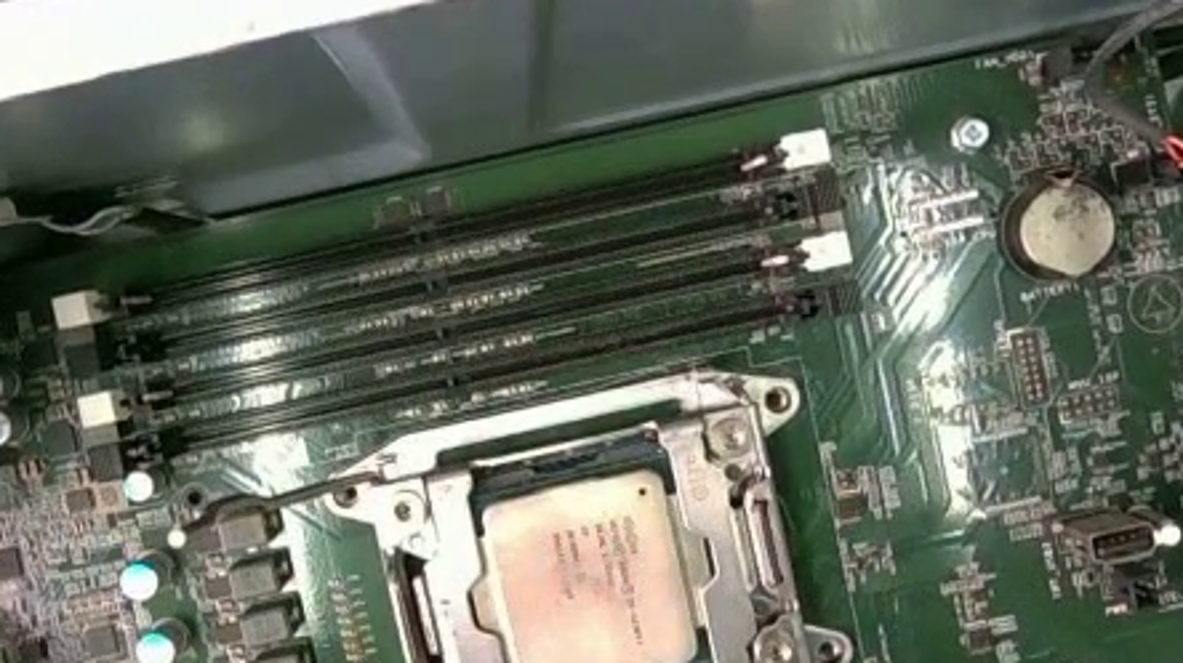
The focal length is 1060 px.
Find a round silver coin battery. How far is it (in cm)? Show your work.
Position in the image: (1053, 230)
Edge pixels: (1000, 224), (1117, 224)
Apparent size = 1117 - 1000 = 117 px
Physical size ≈ 2.4 cm
Distance = focal length · physical size / apparent size = 1060 · 2.4 / 117 = 21.7 cm
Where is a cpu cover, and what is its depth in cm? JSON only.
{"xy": [736, 475], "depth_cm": 22.2}
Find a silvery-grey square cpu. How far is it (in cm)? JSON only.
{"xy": [590, 579], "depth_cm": 21.8}
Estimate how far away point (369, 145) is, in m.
0.20
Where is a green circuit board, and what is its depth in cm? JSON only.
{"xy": [968, 557], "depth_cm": 22.6}
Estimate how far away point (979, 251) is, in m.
0.22
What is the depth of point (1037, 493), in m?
0.23
